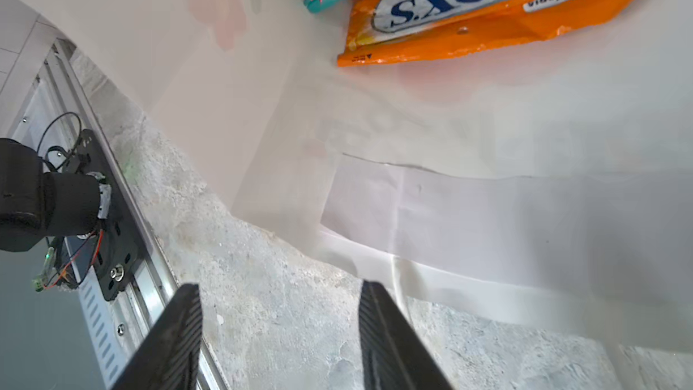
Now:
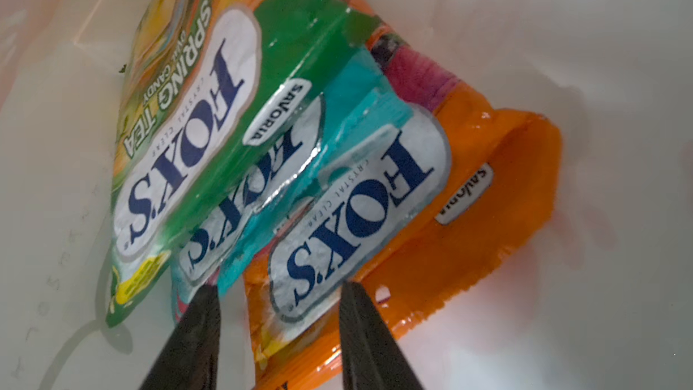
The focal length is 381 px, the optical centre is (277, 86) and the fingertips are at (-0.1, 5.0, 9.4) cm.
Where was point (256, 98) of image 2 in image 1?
out of view
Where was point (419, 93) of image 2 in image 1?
out of view
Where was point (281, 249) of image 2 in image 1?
out of view
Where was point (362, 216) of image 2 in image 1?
out of view
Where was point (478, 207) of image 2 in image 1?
[557, 8]
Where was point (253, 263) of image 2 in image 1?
out of view
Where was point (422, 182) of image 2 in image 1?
out of view
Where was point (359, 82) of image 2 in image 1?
out of view
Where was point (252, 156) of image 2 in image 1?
out of view
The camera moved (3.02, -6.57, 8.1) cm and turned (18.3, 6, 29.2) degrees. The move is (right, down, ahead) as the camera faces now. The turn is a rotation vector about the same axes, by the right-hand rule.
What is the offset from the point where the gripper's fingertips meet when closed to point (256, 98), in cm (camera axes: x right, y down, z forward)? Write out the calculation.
Match in image 1: out of view, so can't triangulate
Depth: about 11.6 cm
Right of the camera = (x - centre x) * depth / focal length = (256 - 277) * 11.6 / 381 = -0.6 cm
Down from the camera = (y - centre y) * depth / focal length = (98 - 86) * 11.6 / 381 = 0.4 cm
From the fingertips = (right, down, depth) - fingertips = (-0.6, 0.4, 11.6) - (-0.1, 5.0, 9.4) = (-0.5, -4.6, 2.2) cm
Between the fingers? no
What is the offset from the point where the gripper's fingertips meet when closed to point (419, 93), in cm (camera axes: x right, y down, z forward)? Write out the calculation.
Match in image 1: out of view, so can't triangulate
Depth: about 13.7 cm
Right of the camera = (x - centre x) * depth / focal length = (419 - 277) * 13.7 / 381 = 5.1 cm
Down from the camera = (y - centre y) * depth / focal length = (93 - 86) * 13.7 / 381 = 0.3 cm
From the fingertips = (right, down, depth) - fingertips = (5.1, 0.3, 13.7) - (-0.1, 5.0, 9.4) = (5.2, -4.7, 4.3) cm
Between the fingers? no
